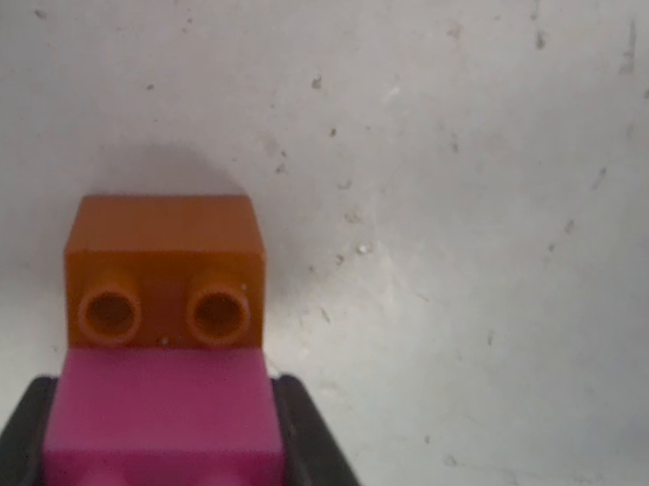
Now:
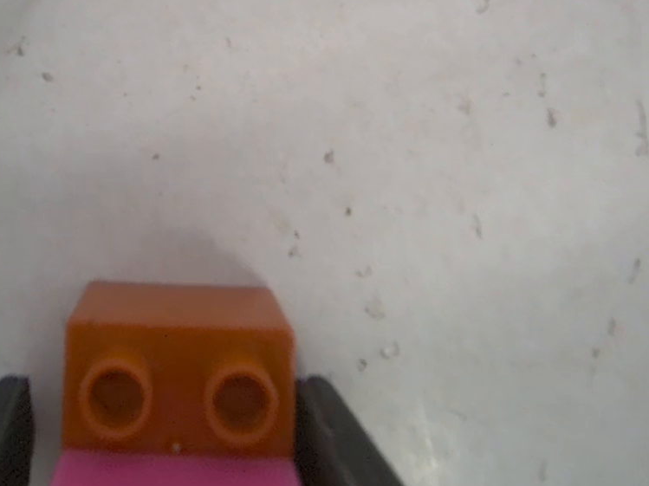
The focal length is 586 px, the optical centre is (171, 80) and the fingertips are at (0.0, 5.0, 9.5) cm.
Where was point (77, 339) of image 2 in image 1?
[74, 265]
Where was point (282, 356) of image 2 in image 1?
[257, 273]
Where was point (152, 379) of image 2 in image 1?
[141, 297]
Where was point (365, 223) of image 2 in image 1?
[349, 141]
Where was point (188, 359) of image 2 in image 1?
[173, 274]
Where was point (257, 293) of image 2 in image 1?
[244, 203]
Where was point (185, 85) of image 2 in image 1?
[177, 18]
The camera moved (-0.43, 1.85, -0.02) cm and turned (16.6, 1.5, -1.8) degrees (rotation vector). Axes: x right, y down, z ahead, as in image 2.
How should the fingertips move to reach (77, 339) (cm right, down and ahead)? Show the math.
Same point in image 1: (74, 265)
Lens distortion: small
Without the rotation = (74, 265) rotated by (-16.6, -1.5, 1.8) degrees = (32, 475)
Shift in y = 475 - 339 = 136 px
Pixels from centre = 475 - 80 = 395 px
Depth = (focal length * move down - pixels from centre * move ahead) / shift = (586 * 1.85 - 395 * (-0.02)) / 136 = (1084.1 - (-7.9)) / 136 = 1092 / 136 = 8.0 cm
Right of the camera: about -1.3 cm
Down from the camera: about 3.3 cm
From the fingertips = (right, down, depth) - fingertips = (-1.3, 3.3, 8.0) - (0.0, 5.0, 9.5) = (-1.3, -1.7, -1.5) cm
Would the fingertips close on that exact spot? no
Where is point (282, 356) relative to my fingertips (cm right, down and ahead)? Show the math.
Same point in image 1: (257, 273)
Lens distortion: small
Without the rotation = (257, 273) rotated by (-16.6, -1.5, 1.8) degrees = (244, 489)
Shift in y = 489 - 356 = 133 px
Pixels from centre = 489 - 80 = 409 px
Depth = (focal length * move down - pixels from centre * move ahead) / shift = (586 * 1.85 - 409 * (-0.02)) / 133 = (1084.1 - (-8.18)) / 133 = 1092.28 / 133 = 8.2 cm
Right of the camera: about 1.6 cm
Down from the camera: about 3.6 cm
From the fingertips = (right, down, depth) - fingertips = (1.6, 3.6, 8.2) - (0.0, 5.0, 9.5) = (1.6, -1.4, -1.3) cm
Would the fingertips close on that exact spot? no
